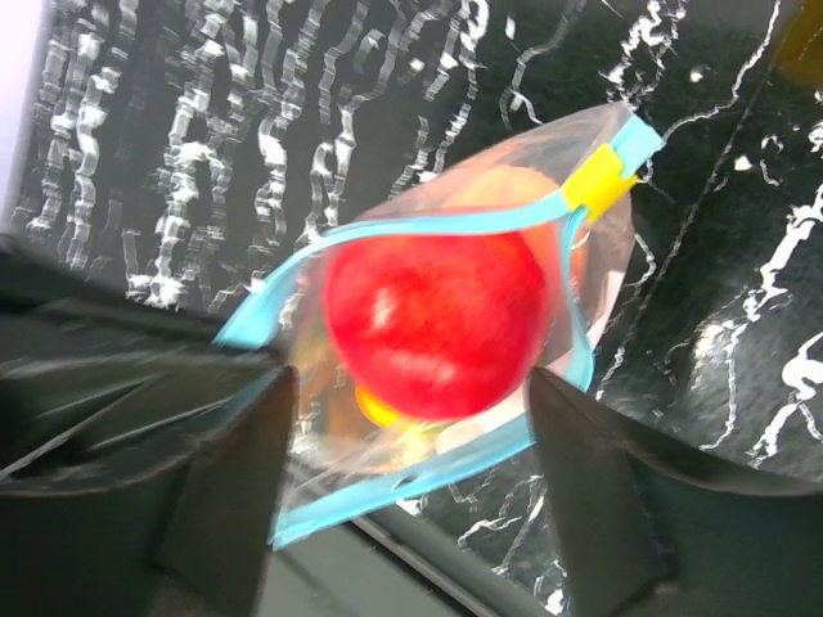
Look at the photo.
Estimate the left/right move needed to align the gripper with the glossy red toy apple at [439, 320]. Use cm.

right: 0.8

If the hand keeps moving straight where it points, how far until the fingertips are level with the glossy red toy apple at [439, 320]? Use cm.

1.1

